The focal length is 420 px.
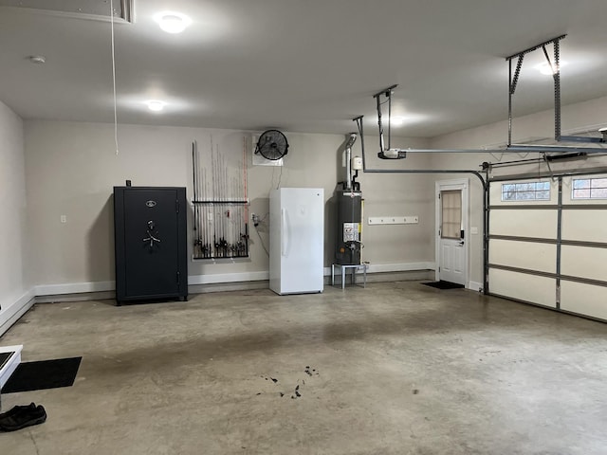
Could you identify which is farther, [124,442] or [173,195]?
[173,195]

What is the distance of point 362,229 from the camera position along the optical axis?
8.17 m

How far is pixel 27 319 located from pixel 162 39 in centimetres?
429

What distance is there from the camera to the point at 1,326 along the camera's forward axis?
4879 millimetres

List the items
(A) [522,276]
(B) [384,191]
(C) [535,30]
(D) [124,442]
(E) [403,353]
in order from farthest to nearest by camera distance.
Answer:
1. (B) [384,191]
2. (A) [522,276]
3. (E) [403,353]
4. (C) [535,30]
5. (D) [124,442]

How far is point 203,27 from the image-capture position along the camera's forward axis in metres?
3.17

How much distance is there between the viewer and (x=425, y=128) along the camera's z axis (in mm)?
7422

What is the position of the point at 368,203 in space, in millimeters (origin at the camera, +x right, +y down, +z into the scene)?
(1263, -470, 8211)

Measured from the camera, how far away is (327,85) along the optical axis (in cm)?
475

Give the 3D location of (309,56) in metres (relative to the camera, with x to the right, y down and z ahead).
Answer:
(0.06, -1.54, 3.81)

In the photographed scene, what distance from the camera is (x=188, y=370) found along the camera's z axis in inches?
152

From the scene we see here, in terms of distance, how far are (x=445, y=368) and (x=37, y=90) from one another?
17.4 ft

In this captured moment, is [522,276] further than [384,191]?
No

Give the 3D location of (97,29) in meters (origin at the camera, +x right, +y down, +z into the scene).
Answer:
(-1.54, -1.47, 3.15)

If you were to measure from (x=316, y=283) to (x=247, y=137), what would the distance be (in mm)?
2823

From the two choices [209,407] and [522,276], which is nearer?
[209,407]

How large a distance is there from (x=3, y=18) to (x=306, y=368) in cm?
360

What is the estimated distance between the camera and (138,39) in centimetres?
337

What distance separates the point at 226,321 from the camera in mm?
5453

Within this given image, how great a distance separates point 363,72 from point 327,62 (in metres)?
0.50

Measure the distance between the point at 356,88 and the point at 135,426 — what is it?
3.97 m

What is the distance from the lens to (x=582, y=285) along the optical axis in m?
5.59

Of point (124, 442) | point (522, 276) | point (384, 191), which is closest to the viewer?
point (124, 442)
